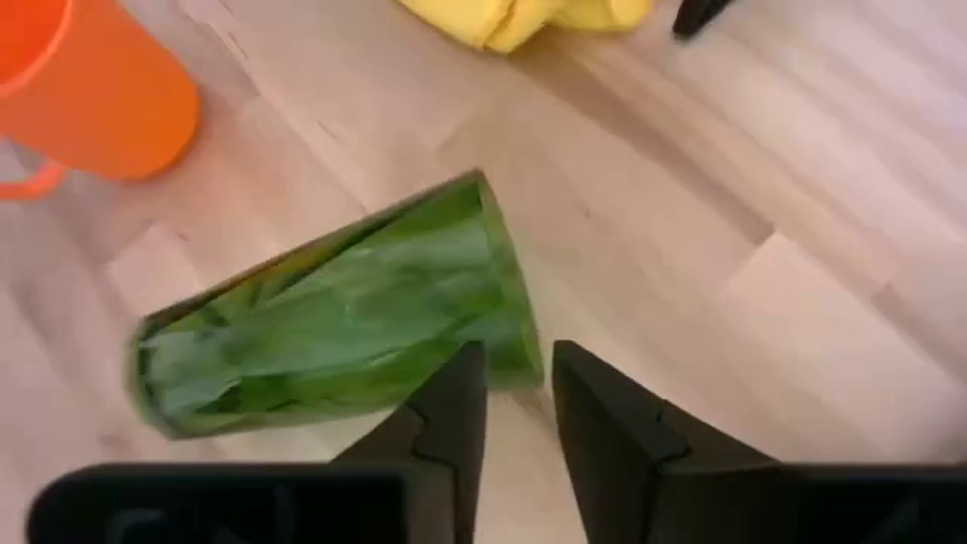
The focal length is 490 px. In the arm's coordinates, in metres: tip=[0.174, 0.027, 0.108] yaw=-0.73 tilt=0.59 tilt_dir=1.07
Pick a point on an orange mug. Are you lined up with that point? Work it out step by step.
Orange mug: at (98, 97)
Going straight down, the gripper lands at: (542, 371)
Error right in the picture: about -0.198 m
Error up in the picture: about 0.121 m
Picture right, in the arm's axes = (cos(yaw), sin(yaw)) = (cos(-0.73), sin(-0.73)) = (0.745, -0.667)
Picture up, in the arm's axes = (-sin(yaw), cos(yaw)) = (0.667, 0.745)
Move = error right * picture right + error up * picture up = -0.198 * (0.745, -0.667) + 0.121 * (0.667, 0.745) = (-0.067, 0.222) m
Target = tip + move = (0.174, 0.027) + (-0.067, 0.222) = (0.107, 0.249) m
Length of the move = sqrt((-0.067)^2 + 0.222^2) = 0.232 m
Lined up (within 0.02 m)? 0.232 >= 0.02, so no
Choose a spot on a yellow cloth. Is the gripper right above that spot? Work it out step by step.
Yellow cloth: at (491, 23)
Going straight down, the gripper lands at: (542, 371)
Error right in the picture: about -0.022 m
Error up in the picture: about 0.173 m
Picture right, in the arm's axes = (cos(yaw), sin(yaw)) = (cos(-0.73), sin(-0.73)) = (0.745, -0.667)
Picture up, in the arm's axes = (-sin(yaw), cos(yaw)) = (0.667, 0.745)
Move = error right * picture right + error up * picture up = -0.022 * (0.745, -0.667) + 0.173 * (0.667, 0.745) = (0.099, 0.144) m
Target = tip + move = (0.174, 0.027) + (0.099, 0.144) = (0.273, 0.171) m
Length of the move = sqrt(0.099^2 + 0.144^2) = 0.175 m
Lined up (within 0.02 m)? 0.175 >= 0.02, so no
